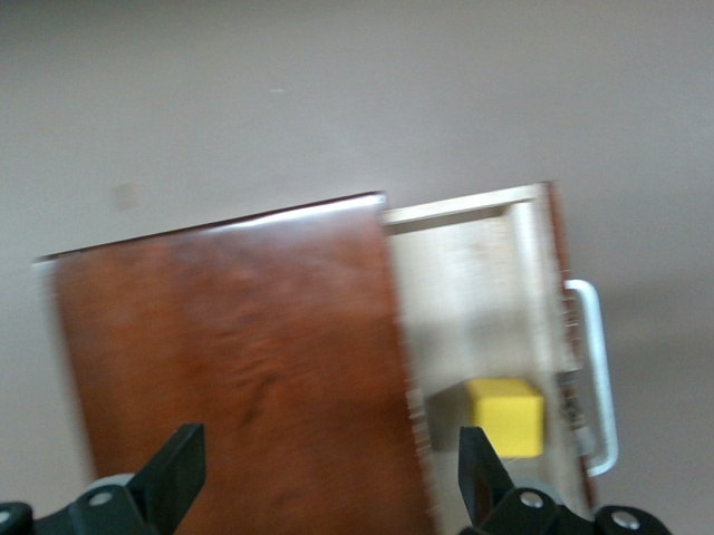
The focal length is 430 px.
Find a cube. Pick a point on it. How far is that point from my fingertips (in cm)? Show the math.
Where the fingertips would meet: at (333, 435), depth ~ 16.4 cm
Cube: at (508, 415), depth ~ 33.9 cm
Forward = object depth - fingertip depth = 33.9 - 16.4 = 17.5 cm
Right of the fingertips ~ 12.7 cm
Down from the fingertips ~ 5.0 cm
Total distance = sqrt(forward**2 + right**2 + down**2) = sqrt(17.5**2 + 12.7**2 + 5.0**2) = 22.2 cm
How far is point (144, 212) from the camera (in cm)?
52.8
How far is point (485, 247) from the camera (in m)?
0.38
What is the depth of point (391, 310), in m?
0.30
